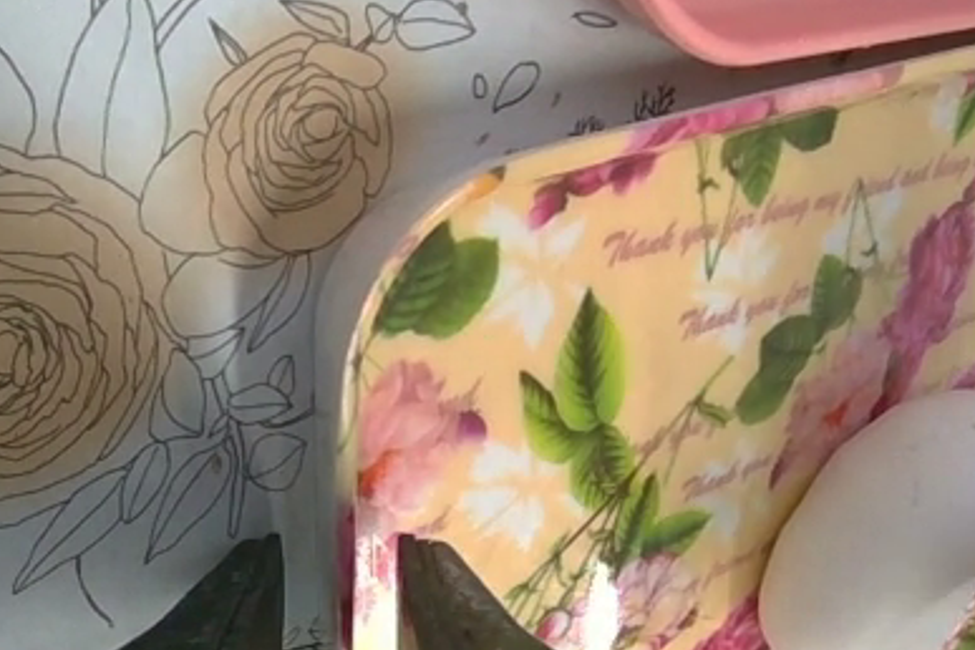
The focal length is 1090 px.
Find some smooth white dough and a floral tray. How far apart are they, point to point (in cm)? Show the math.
Smooth white dough: at (933, 492), depth: about 21.8 cm
Floral tray: at (716, 275), depth: about 17.9 cm
Difference in the image plane: about 6.9 cm
Depth difference = 21.8 - 17.9 = 3.9 cm
Straight-line distance = sqrt(difference in the image plane^2 + depth difference^2) = sqrt(6.9^2 + 3.9^2) = 7.9 cm
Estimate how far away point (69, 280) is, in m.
0.117
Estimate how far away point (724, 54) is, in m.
0.144
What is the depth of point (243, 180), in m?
0.124
